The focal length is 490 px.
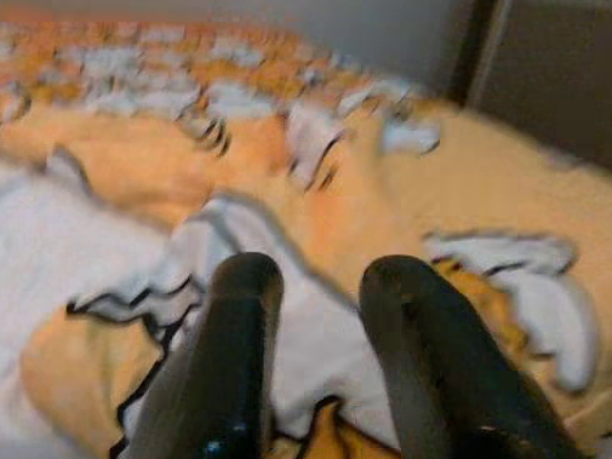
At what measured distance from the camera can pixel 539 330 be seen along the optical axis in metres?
0.41

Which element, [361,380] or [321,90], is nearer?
[361,380]

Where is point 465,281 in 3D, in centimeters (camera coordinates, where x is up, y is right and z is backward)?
(-4.4, 13.4, -42.1)

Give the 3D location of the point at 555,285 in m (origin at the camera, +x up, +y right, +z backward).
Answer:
(-0.049, 0.220, -0.445)

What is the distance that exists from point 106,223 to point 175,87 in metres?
0.45

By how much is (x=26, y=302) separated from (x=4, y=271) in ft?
0.14

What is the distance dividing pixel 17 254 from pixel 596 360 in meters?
0.48

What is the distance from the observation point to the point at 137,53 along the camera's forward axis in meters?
1.00

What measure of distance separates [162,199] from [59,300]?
0.12 meters

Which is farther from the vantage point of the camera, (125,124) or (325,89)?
(325,89)

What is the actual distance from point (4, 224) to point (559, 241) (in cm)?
51.0

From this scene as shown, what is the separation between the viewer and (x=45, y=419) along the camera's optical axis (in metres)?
0.28

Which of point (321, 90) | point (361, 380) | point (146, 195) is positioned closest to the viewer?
point (361, 380)

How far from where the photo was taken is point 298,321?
31.8 centimetres

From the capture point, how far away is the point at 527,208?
534mm

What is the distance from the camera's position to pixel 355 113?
2.386 ft

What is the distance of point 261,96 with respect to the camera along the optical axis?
2.621 ft

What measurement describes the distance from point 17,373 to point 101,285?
0.07 metres

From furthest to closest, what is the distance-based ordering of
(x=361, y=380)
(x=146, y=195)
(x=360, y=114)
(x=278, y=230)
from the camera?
(x=360, y=114) > (x=146, y=195) > (x=278, y=230) > (x=361, y=380)

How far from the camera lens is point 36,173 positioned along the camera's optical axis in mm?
486

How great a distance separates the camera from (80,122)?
52.8 centimetres

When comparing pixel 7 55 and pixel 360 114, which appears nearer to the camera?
pixel 360 114

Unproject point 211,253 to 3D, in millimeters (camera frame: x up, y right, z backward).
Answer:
(-18, -68, -350)
